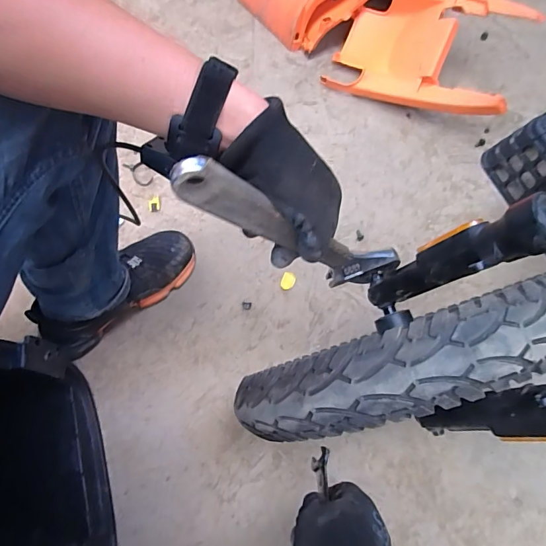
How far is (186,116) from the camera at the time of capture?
0.888 feet

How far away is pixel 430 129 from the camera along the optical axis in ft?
2.79

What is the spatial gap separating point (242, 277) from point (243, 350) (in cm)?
12.4

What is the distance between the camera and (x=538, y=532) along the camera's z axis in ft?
1.84

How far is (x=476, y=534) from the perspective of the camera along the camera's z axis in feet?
1.84

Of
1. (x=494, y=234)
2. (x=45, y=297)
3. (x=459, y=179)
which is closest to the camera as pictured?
(x=494, y=234)

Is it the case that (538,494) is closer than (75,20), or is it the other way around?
(75,20)

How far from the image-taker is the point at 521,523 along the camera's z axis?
566 millimetres

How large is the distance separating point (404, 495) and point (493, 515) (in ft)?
0.40

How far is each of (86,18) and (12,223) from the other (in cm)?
17.3

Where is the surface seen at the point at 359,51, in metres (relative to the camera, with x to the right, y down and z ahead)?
(0.185, -0.471, 0.876)

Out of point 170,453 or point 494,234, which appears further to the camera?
point 170,453

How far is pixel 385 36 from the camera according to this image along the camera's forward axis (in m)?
0.85

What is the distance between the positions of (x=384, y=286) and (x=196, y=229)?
39.9 centimetres

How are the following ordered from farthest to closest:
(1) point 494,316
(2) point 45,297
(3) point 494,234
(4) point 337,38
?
1. (4) point 337,38
2. (2) point 45,297
3. (3) point 494,234
4. (1) point 494,316

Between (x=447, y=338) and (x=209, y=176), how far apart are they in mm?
188

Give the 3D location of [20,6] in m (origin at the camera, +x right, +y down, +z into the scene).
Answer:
(-0.138, -0.146, 0.225)

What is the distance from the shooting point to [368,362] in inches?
11.32

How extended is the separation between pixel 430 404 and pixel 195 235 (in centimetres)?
54.4

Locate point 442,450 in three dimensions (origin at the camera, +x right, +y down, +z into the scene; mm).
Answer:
(241, 253, 584)

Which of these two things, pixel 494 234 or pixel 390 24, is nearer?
pixel 494 234

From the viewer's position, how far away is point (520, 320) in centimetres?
27.2

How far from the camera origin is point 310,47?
0.92 m
